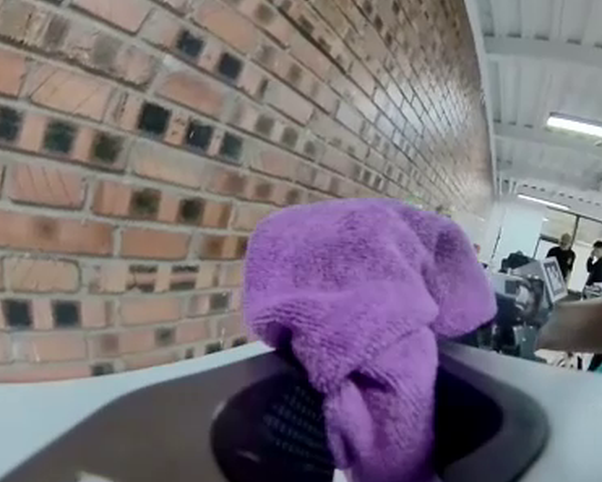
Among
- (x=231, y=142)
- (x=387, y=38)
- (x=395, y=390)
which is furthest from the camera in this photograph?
(x=387, y=38)

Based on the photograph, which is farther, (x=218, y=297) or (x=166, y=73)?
(x=218, y=297)

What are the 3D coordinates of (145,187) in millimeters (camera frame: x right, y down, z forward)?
(-240, -76, 357)

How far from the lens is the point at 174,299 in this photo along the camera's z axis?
0.446 m

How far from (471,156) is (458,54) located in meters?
1.061

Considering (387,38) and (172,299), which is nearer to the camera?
(172,299)

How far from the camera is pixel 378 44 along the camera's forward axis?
0.550 meters

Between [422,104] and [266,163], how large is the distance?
76.8 cm

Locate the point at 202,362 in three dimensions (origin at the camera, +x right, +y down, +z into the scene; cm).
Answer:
(-21.6, 25.5, 50.3)

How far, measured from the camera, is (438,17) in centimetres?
69.1

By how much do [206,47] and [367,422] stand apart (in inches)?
18.69

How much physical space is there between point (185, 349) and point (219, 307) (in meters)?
0.112

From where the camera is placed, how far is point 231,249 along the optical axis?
0.499 metres

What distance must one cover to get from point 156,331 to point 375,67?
0.822 meters

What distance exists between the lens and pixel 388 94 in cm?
66.1

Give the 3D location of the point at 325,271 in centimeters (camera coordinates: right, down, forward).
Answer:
(0.8, 1.0, 7.9)

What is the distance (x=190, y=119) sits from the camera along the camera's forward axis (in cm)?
36.2

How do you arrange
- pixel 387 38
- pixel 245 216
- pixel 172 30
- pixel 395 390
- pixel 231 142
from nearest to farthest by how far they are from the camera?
1. pixel 395 390
2. pixel 172 30
3. pixel 231 142
4. pixel 245 216
5. pixel 387 38

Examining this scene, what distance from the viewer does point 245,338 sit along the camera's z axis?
1.963ft

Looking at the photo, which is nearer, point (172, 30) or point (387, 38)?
point (172, 30)

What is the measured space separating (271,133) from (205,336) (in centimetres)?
43.8

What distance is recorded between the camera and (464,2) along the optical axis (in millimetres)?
791

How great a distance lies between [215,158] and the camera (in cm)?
41.4
